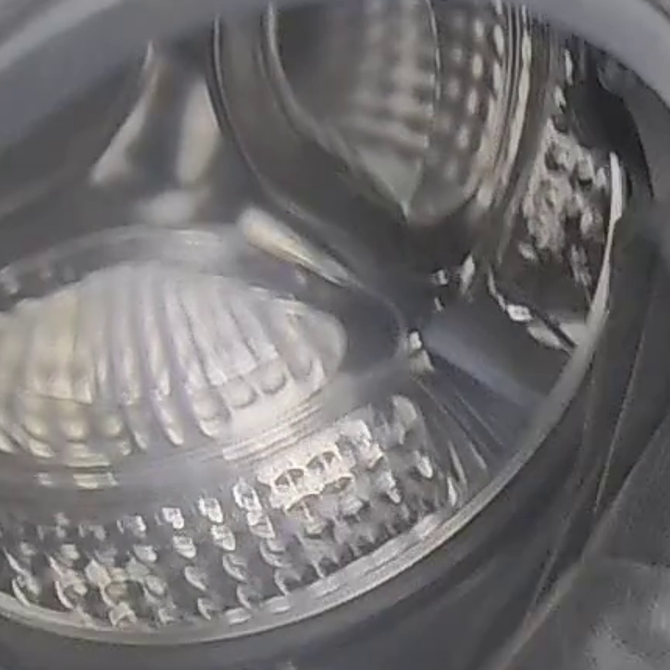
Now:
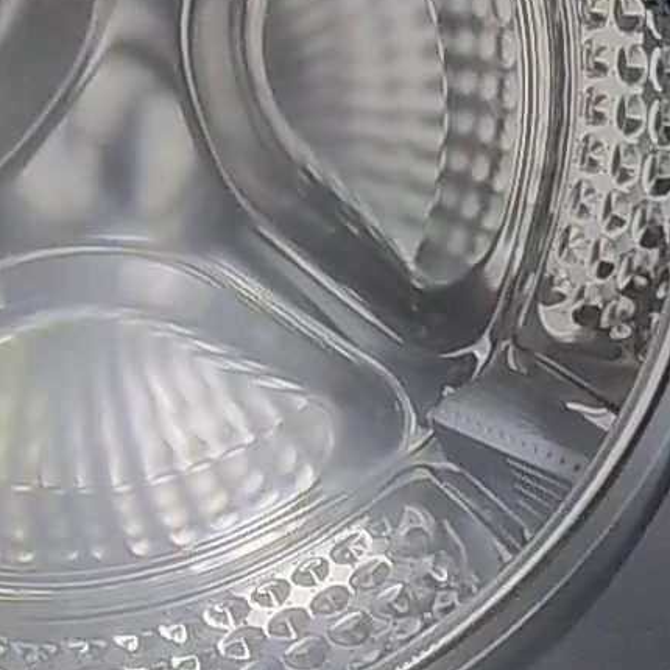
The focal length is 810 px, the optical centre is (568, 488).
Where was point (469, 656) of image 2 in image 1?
[439, 557]
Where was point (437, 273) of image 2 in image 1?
[427, 208]
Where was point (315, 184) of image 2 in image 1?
[323, 151]
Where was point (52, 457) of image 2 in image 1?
[106, 373]
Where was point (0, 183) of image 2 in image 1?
[72, 182]
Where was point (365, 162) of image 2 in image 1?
[363, 129]
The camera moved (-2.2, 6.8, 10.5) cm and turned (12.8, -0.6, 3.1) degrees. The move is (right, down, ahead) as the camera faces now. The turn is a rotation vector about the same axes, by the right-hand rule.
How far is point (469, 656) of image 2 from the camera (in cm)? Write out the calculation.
Match in image 1: (439, 557)
Lens distortion: small
With the camera's turn undone = (439, 557) rotated by (-12.8, 0.6, -3.1) degrees = (451, 753)
Shift in y = 753 − 656 = 97 px
Pixels from centre = 753 − 488 = 265 px
Depth = (focal length × move down − pixels from centre × move ahead) ÷ shift = (810 × 6.8 − 265 × 10.5) ÷ 97 = (5508 − 2782.5) ÷ 97 = 2725.5 ÷ 97 = 28.1 cm
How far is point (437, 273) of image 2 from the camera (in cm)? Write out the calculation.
Match in image 1: (427, 208)
Lens distortion: too large to triangulate
Depth by eye ≈ 47.1 cm
